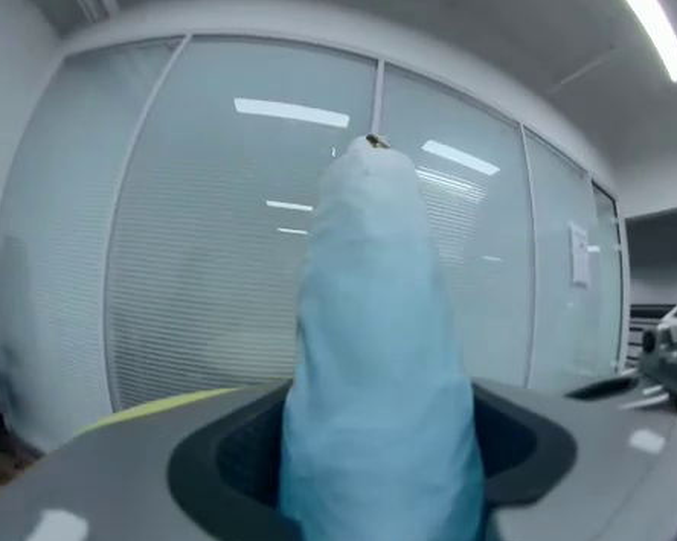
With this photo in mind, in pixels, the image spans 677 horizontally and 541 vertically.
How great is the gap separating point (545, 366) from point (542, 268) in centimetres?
66.2

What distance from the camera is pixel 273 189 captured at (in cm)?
88.8

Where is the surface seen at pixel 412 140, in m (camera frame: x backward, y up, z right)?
(-1.014, 0.652, 0.356)

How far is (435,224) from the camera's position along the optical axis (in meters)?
1.005

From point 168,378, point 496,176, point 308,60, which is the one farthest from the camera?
point 496,176

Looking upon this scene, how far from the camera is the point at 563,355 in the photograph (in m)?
1.137

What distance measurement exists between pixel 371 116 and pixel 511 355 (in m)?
1.498

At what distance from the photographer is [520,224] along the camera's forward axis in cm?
111.4

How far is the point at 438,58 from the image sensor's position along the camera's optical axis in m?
1.087

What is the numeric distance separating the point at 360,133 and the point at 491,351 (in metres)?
1.291

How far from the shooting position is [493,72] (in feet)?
3.865

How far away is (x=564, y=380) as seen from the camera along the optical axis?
1133 mm

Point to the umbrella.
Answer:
(383, 439)

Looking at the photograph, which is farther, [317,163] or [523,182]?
[523,182]

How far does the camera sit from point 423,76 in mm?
1051

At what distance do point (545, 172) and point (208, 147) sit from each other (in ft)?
6.841

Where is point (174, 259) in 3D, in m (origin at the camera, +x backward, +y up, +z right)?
(-0.807, 0.039, -0.631)

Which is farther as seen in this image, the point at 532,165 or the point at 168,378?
the point at 532,165
